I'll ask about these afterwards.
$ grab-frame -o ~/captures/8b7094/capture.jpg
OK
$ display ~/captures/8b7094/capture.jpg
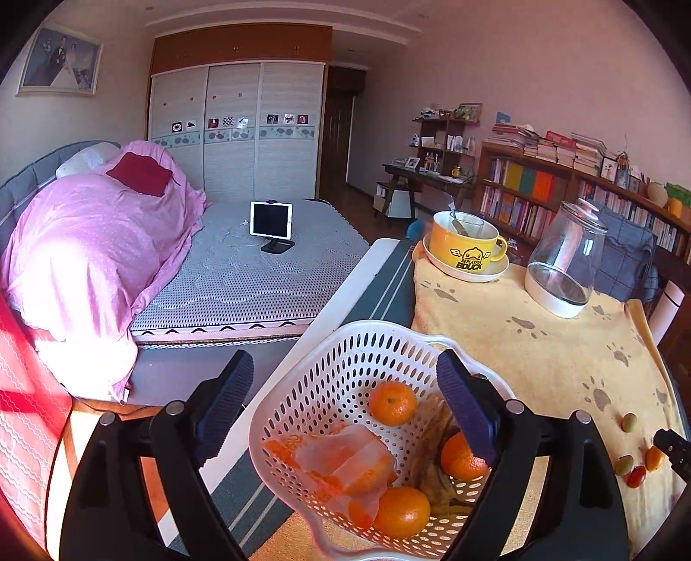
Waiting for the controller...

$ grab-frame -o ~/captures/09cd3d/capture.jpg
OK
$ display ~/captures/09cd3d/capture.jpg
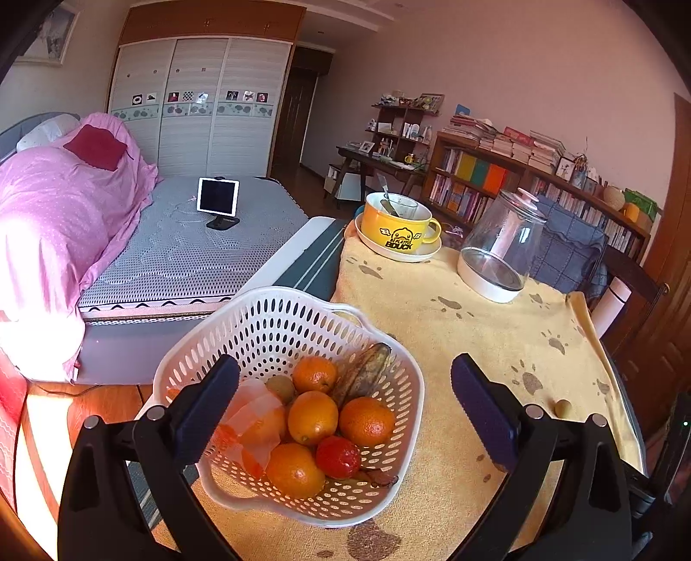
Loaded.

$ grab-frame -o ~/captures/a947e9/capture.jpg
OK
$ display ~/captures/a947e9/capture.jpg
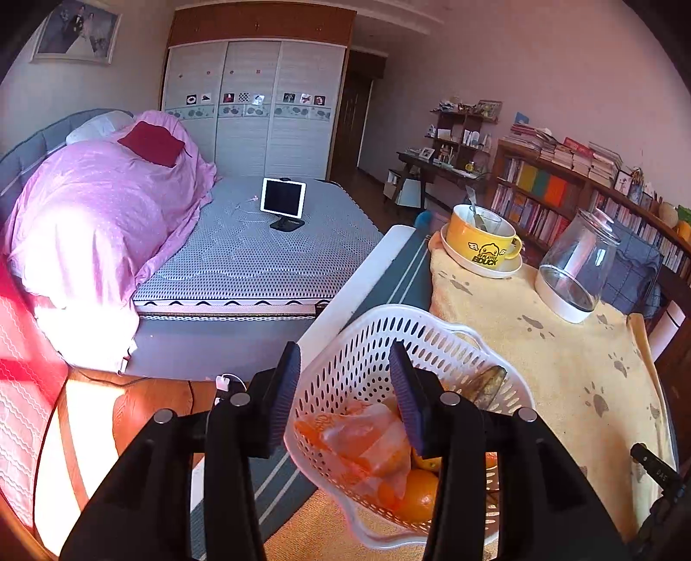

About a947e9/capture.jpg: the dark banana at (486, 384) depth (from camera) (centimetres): 18.2
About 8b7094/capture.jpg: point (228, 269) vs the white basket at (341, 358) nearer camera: white basket at (341, 358)
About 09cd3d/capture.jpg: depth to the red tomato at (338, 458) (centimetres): 13.3
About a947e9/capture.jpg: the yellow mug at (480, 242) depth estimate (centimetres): 41.5
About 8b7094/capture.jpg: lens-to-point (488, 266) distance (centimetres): 45.4
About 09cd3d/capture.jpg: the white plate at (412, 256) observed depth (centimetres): 46.4
